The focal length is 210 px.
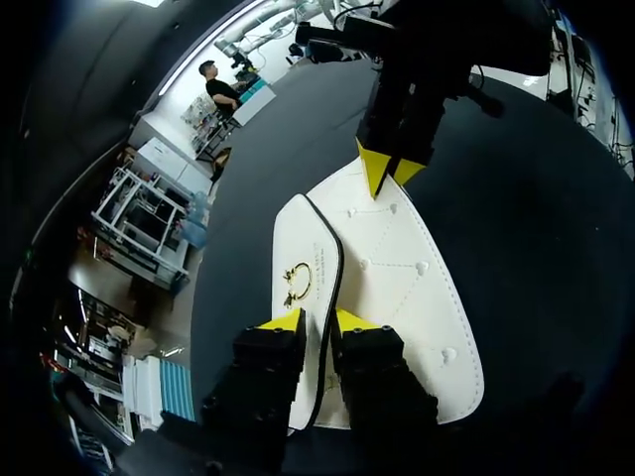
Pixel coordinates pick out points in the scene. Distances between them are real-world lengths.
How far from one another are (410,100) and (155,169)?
4.75 m

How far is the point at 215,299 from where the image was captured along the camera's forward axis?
331 millimetres

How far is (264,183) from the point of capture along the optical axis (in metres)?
0.43

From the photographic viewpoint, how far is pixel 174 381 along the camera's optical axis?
0.96m

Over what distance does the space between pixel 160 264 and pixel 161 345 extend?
1.44 m

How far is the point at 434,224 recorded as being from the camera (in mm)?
165

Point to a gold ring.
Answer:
(298, 283)

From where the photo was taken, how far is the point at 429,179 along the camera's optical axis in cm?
18.8

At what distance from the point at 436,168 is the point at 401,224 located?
11.4 cm

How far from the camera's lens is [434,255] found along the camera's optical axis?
0.348ft

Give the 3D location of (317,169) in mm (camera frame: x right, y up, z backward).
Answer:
(0, 108, -327)

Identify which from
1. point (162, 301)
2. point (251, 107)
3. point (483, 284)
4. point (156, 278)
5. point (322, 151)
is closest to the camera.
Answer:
point (483, 284)

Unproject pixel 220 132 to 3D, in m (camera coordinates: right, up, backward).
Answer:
(-2.401, 2.582, -4.380)

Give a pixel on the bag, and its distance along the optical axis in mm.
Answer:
(397, 268), 123 mm

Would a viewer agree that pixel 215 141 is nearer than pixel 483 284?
No

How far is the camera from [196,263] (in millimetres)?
2815

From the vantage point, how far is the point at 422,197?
185 mm

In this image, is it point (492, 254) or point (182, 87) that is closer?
point (492, 254)

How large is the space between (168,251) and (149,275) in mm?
672
